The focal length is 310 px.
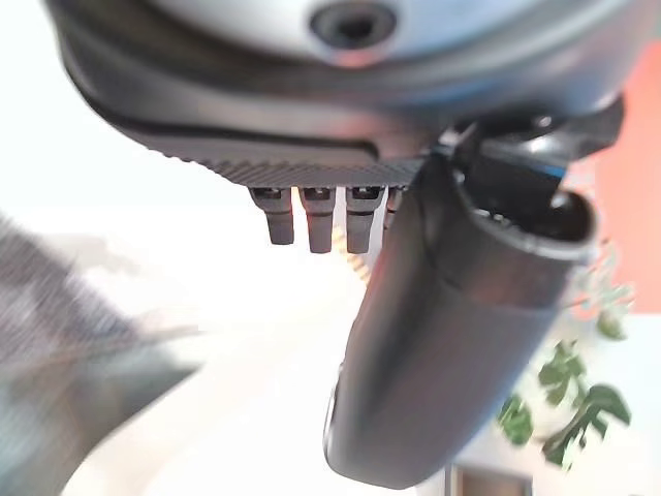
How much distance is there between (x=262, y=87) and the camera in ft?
0.175

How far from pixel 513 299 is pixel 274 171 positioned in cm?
6.5

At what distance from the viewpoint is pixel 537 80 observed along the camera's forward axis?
4.7cm

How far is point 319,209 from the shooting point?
16.8 centimetres

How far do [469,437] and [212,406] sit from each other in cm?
14.3

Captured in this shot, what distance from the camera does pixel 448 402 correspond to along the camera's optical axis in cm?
6.5

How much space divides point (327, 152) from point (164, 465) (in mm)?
152

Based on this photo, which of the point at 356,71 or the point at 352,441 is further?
the point at 352,441

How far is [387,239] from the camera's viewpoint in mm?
66

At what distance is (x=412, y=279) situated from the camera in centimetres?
6.1

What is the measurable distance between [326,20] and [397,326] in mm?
55

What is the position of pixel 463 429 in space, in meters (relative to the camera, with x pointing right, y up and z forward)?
(0.026, -0.037, 0.069)

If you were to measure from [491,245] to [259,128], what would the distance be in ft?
0.153

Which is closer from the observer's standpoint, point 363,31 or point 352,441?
point 363,31

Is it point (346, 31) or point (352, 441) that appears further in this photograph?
point (352, 441)

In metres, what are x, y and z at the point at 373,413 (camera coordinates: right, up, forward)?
(0.006, -0.035, 0.072)

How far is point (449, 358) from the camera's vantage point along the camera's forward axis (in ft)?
0.199

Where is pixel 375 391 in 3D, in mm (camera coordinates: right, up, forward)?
(7, -30, 71)

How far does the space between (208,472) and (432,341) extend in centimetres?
20.4

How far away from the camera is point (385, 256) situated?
67mm

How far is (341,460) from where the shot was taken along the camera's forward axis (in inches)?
3.36
